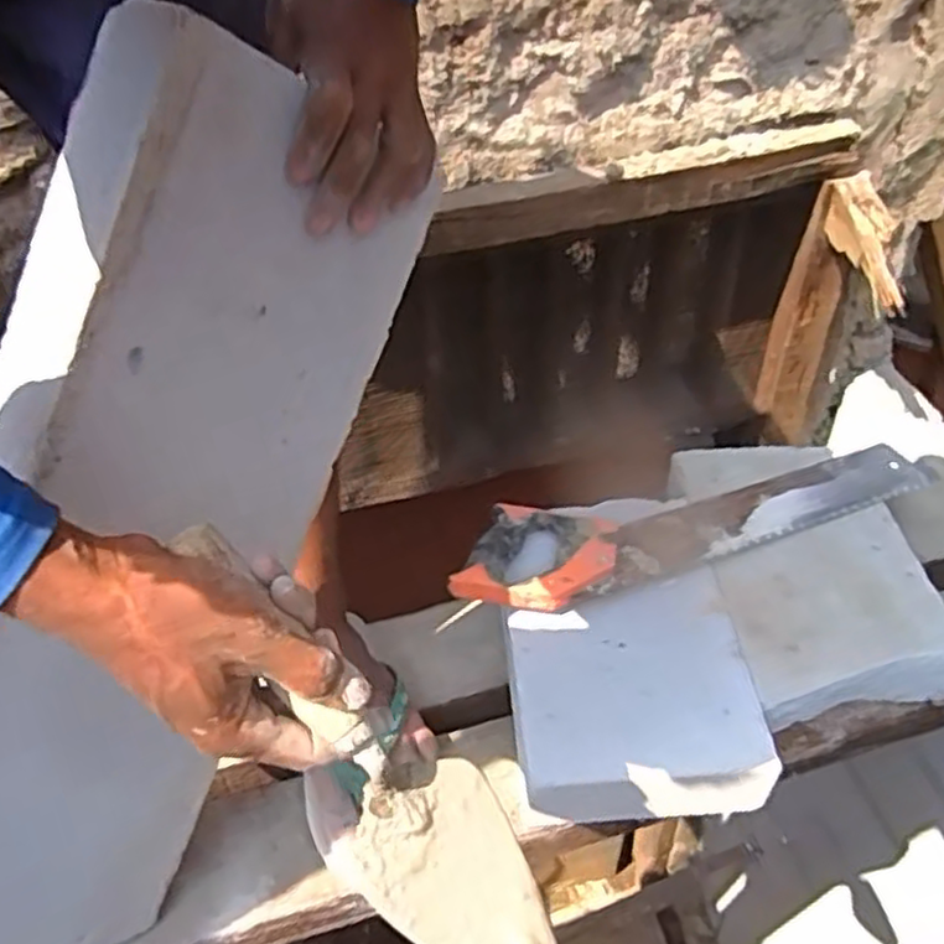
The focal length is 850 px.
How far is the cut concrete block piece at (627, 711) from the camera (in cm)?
73.4
